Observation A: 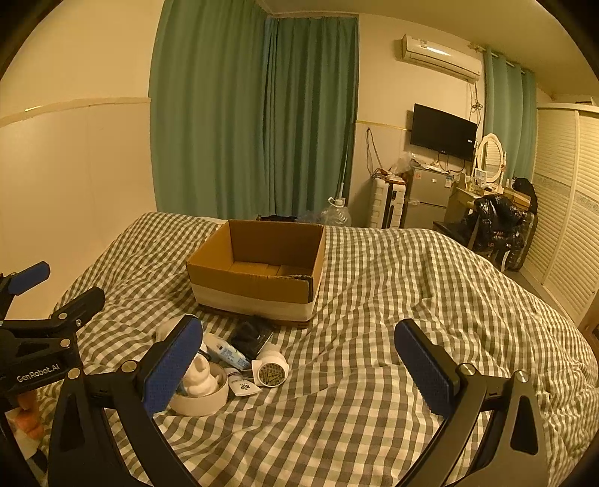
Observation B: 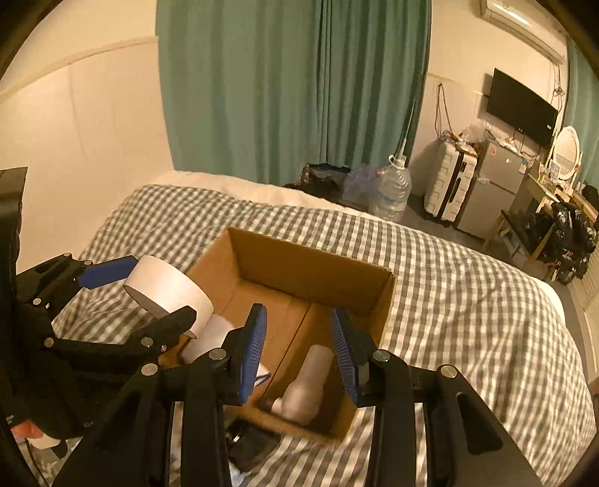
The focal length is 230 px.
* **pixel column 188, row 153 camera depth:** 33.7 in
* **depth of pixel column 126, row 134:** 20.2 in
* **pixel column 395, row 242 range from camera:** 15.4 in
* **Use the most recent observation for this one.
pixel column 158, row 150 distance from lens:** 26.3 in
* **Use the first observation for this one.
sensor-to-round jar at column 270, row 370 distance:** 10.4 in
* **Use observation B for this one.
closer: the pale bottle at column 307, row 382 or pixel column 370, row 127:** the pale bottle at column 307, row 382
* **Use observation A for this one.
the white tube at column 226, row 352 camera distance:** 10.8 in
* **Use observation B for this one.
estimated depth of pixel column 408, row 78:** 55.1 in
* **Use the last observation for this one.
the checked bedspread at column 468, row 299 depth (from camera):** 10.9 in
